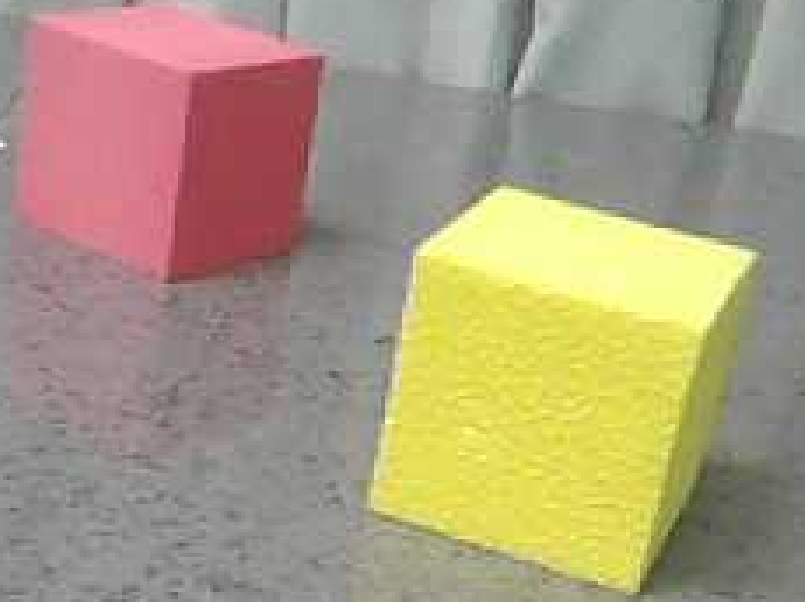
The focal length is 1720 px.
Query: Could you tell me whether the pink cube seen at x=169, y=113 would fit into a gap 17 cm wide?
Result: Yes
Query: What's the distance from my viewpoint to the pink cube seen at x=169, y=113?
Result: 46.5 cm
Query: Quick one: depth of the yellow foam cube seen at x=565, y=337?
Result: 34.0 cm
